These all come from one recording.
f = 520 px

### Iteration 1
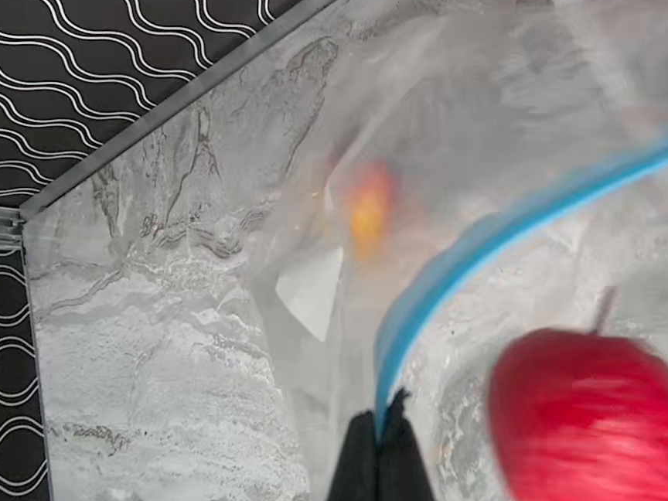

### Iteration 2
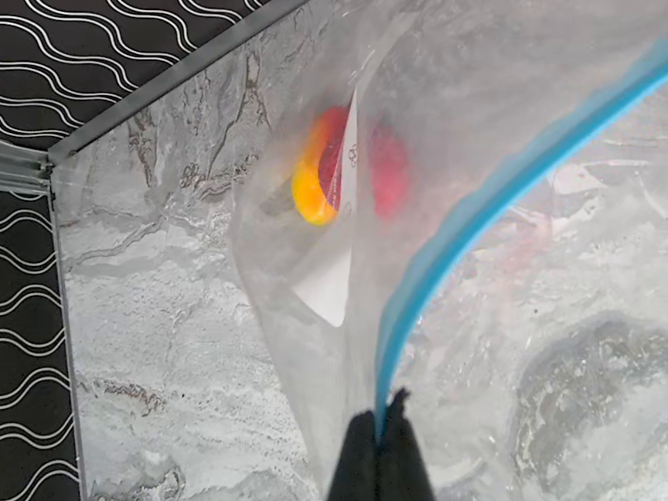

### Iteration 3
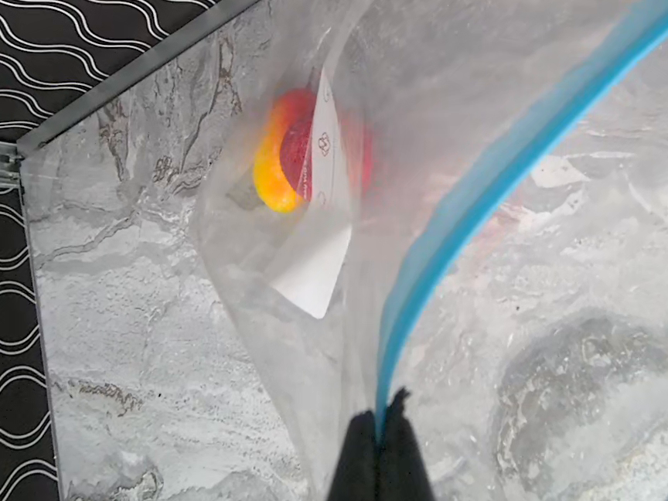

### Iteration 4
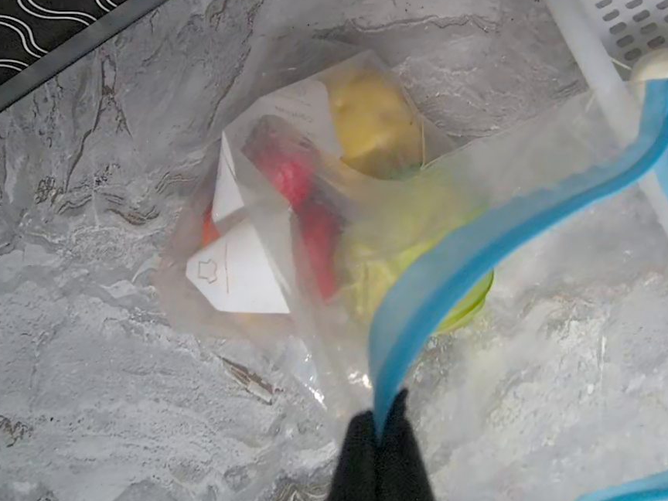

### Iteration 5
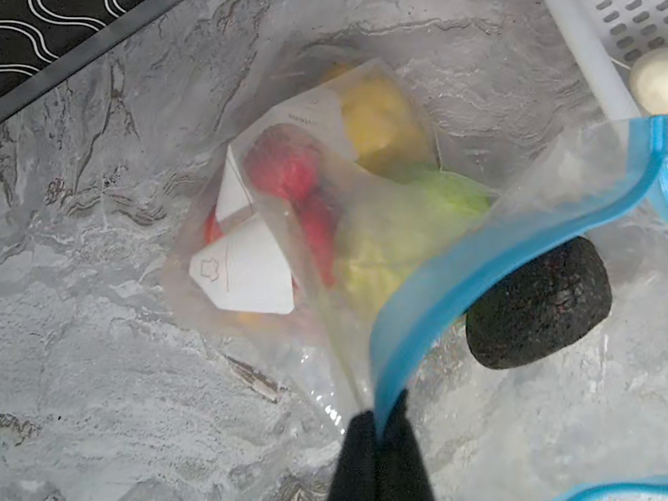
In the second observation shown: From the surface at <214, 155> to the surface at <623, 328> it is 34.3 cm.
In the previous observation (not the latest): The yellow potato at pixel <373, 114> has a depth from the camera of 31.7 cm.
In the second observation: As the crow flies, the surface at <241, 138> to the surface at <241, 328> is 14.8 cm.
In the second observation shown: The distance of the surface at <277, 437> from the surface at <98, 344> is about 20.4 cm.
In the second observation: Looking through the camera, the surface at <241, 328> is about 44.2 cm away.
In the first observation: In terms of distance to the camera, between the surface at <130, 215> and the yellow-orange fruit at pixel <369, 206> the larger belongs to the surface at <130, 215>.
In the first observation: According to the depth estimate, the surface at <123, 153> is 55.6 cm from the camera.
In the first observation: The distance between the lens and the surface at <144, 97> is 55.5 cm.
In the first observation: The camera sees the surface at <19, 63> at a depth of 47.2 cm.
